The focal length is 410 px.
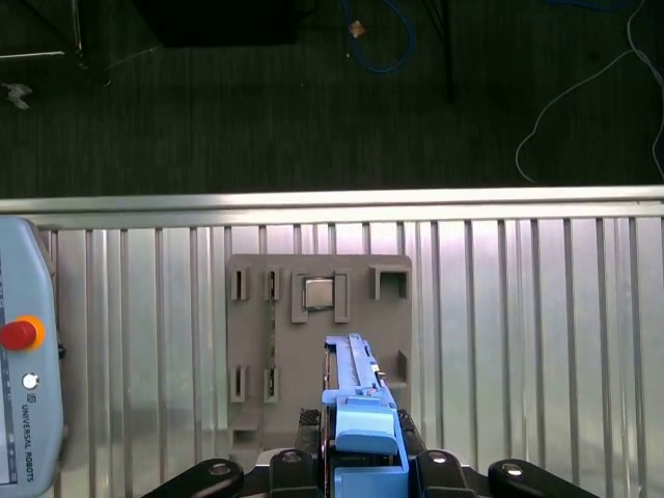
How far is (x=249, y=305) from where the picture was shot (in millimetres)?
462

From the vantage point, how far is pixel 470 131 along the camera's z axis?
1314 millimetres

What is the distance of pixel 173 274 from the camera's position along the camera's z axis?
1.535 ft

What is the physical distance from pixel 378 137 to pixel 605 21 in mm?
860

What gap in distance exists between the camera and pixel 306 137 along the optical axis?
4.262 feet

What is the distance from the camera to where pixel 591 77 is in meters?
1.336

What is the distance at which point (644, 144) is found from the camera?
133.4 centimetres

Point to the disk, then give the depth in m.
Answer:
[355, 398], 0.133 m

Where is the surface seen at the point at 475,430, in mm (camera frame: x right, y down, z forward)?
(167, 205, 474)

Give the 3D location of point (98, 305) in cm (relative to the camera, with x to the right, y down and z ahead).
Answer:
(-26.7, 5.9, 46.5)

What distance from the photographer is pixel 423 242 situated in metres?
0.478

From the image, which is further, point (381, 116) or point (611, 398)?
point (381, 116)

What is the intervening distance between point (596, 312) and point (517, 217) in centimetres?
14.7

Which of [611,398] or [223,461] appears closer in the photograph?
[223,461]

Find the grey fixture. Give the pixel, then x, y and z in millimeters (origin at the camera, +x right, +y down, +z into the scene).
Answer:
(312,312), at (-22, 66, 462)

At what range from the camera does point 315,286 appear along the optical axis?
0.454m

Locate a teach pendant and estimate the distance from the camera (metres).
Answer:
[26,363], 0.420 metres

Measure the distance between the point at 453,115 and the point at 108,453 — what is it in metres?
1.262

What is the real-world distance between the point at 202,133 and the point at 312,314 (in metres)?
1.020

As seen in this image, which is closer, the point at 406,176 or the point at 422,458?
the point at 422,458
